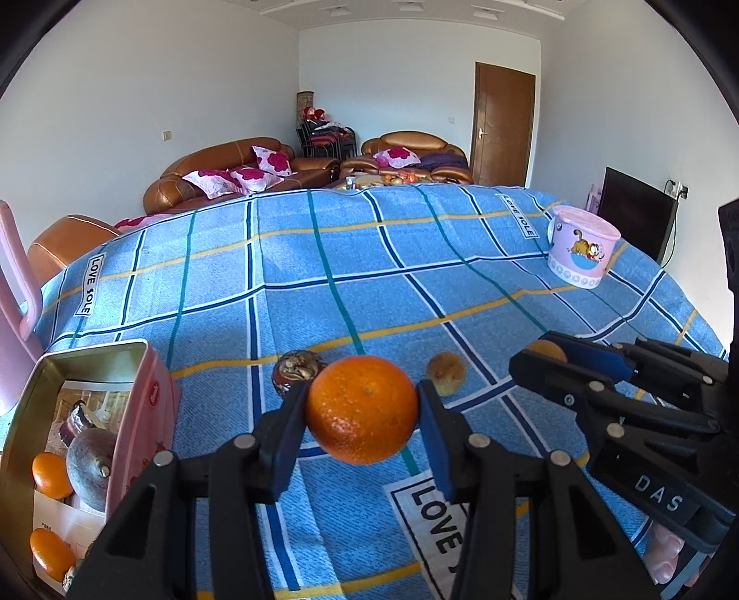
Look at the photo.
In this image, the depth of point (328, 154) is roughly 341 cm.
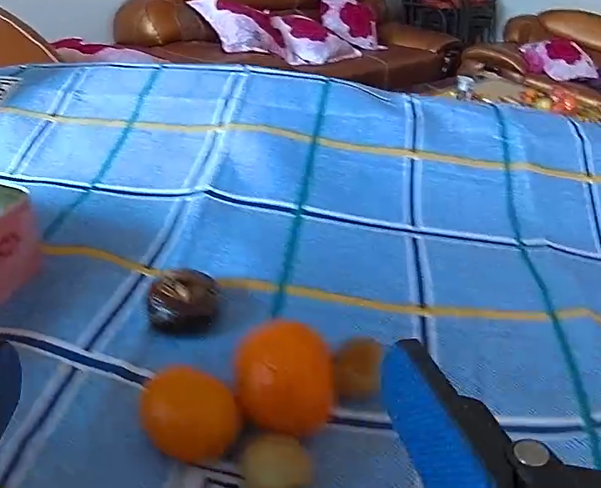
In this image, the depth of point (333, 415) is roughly 21 cm.
